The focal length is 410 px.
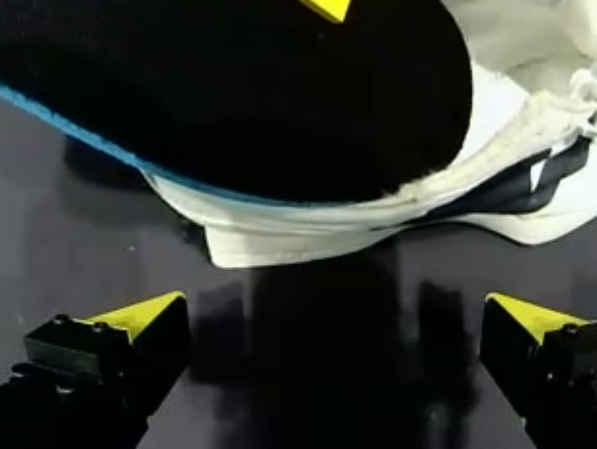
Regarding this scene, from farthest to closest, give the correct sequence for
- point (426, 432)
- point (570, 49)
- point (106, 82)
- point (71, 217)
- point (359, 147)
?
point (71, 217) > point (426, 432) > point (570, 49) > point (359, 147) > point (106, 82)

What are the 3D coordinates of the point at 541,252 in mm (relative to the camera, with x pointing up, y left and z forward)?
(-20, -126, 190)

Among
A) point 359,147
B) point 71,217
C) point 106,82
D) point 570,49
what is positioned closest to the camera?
point 106,82

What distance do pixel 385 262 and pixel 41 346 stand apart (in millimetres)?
155

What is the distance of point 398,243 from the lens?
197 millimetres

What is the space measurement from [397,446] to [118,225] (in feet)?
0.586

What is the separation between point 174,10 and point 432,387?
0.188m

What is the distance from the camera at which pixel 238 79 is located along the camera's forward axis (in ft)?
0.262

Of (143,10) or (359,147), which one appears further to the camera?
(359,147)

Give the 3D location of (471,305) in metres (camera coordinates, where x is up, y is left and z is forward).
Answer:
(-0.043, -0.083, 0.189)

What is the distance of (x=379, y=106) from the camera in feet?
0.350

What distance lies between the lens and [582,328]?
0.070 m

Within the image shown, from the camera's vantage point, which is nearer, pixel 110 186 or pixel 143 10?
pixel 143 10

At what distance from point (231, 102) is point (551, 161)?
0.400 ft

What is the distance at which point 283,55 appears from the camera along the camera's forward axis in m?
0.086

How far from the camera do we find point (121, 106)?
65mm

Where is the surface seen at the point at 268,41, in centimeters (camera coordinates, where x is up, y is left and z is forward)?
(3.9, 0.7, 8.4)

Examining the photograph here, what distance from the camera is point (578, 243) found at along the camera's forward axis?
0.189 metres

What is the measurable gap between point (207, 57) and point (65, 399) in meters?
0.072

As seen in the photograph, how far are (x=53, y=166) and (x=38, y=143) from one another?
0.075 feet

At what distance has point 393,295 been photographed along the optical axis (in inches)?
7.57

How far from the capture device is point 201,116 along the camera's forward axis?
0.075 metres

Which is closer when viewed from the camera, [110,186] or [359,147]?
[359,147]
